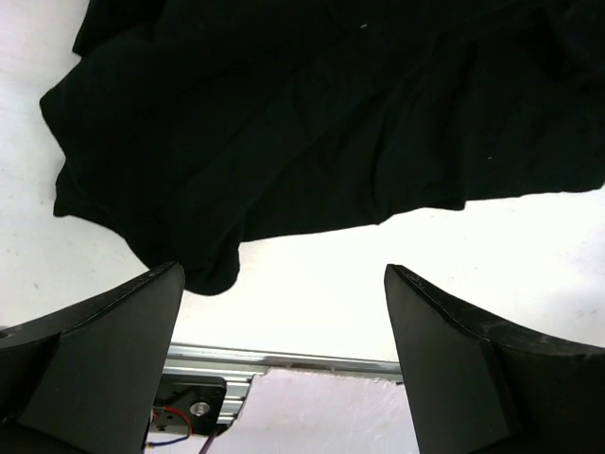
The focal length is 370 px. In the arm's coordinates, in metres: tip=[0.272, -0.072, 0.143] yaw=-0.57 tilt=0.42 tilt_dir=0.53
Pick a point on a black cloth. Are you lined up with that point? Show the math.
Black cloth: at (215, 125)
Spot straight below the gripper: (258, 186)
Error right in the picture ~ -0.023 m
Error up in the picture ~ 0.038 m
Picture right, in the arm's axes = (cos(yaw), sin(yaw)) = (cos(-0.57), sin(-0.57)) = (0.842, -0.540)
Picture up, in the arm's axes = (-sin(yaw), cos(yaw)) = (0.540, 0.842)
Move = error right * picture right + error up * picture up = -0.023 * (0.842, -0.540) + 0.038 * (0.540, 0.842) = (0.001, 0.044) m
Goal = tip + move = (0.272, -0.072) + (0.001, 0.044) = (0.273, -0.028) m
Distance to move = sqrt(0.001**2 + 0.044**2) = 0.044 m
Lined up (within 0.02 m)? 0.044 >= 0.02, so no
